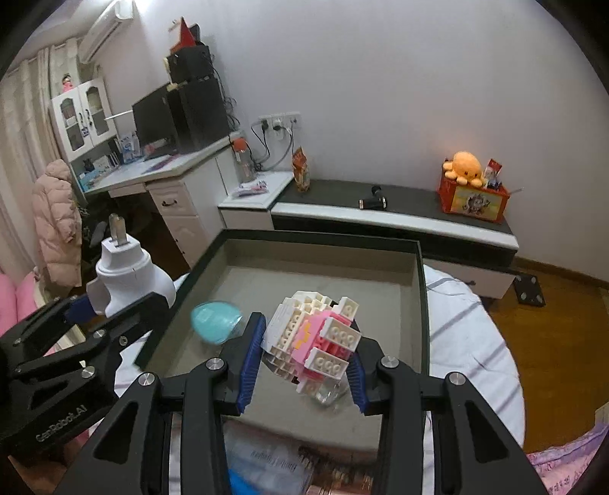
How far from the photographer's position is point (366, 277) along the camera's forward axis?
30.1 centimetres

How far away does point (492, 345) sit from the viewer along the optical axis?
0.195m

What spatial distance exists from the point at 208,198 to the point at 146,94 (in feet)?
3.924

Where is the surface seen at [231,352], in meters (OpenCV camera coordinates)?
(-0.027, 0.036, 0.086)

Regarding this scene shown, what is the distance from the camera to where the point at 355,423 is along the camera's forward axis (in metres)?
0.176

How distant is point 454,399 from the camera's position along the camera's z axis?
0.175 feet

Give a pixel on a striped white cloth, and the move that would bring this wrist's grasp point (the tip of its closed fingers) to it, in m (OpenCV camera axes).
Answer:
(464,343), offset (0.188, 0.058, 0.080)

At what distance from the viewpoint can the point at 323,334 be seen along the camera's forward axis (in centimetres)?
8.5

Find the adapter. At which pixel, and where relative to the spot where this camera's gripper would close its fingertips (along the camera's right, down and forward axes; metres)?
[126, 274], offset (-0.097, -0.029, -0.025)

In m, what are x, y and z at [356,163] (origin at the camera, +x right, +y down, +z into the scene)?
(0.298, -0.508, 1.132)

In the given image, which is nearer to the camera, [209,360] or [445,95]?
[209,360]

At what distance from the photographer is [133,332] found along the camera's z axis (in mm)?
93

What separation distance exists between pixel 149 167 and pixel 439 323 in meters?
1.447

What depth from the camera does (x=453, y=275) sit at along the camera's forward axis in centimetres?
89.4

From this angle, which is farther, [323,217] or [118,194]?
[118,194]

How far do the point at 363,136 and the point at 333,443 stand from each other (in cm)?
120.0

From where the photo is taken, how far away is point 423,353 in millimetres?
176

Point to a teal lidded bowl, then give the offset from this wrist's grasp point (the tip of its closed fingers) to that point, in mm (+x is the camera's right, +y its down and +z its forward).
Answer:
(215,321), offset (-95, 31, 116)

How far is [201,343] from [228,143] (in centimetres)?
117.5

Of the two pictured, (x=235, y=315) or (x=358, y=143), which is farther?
(x=358, y=143)
